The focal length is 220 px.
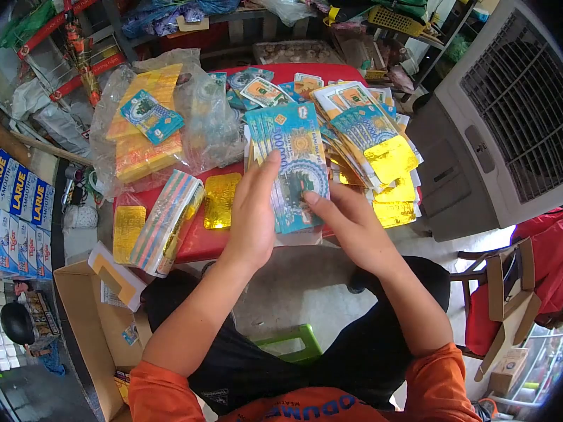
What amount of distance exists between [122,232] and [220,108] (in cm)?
28.4

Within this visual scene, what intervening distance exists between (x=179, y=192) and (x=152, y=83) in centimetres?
28.0

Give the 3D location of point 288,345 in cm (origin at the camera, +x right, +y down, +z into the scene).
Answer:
(3.2, 51.6, 71.6)

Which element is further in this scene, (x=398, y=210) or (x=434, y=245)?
(x=434, y=245)

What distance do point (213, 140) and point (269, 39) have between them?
3.364ft

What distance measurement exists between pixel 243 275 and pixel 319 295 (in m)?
0.639

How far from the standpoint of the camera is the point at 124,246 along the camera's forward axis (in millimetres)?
293

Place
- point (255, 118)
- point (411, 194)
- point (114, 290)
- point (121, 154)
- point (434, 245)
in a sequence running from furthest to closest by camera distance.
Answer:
1. point (434, 245)
2. point (114, 290)
3. point (411, 194)
4. point (121, 154)
5. point (255, 118)

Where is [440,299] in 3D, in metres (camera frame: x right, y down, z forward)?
(0.355, 0.194, 0.353)

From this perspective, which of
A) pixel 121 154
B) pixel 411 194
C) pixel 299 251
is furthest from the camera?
pixel 299 251

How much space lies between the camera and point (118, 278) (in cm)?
46.1

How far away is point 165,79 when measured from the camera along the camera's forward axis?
0.345 m

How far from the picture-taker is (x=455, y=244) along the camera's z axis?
90.5 cm

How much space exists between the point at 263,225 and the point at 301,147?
0.099 metres

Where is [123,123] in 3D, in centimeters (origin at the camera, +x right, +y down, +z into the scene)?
(-29.5, -16.7, 30.4)

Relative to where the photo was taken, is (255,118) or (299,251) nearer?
(255,118)

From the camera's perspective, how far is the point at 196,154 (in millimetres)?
328

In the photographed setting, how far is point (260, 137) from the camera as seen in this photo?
233 millimetres

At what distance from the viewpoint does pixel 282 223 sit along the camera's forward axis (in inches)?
10.00

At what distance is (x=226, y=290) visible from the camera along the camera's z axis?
0.223 meters

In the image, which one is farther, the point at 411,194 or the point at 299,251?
the point at 299,251

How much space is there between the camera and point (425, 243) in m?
0.881

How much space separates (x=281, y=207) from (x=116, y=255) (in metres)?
0.297
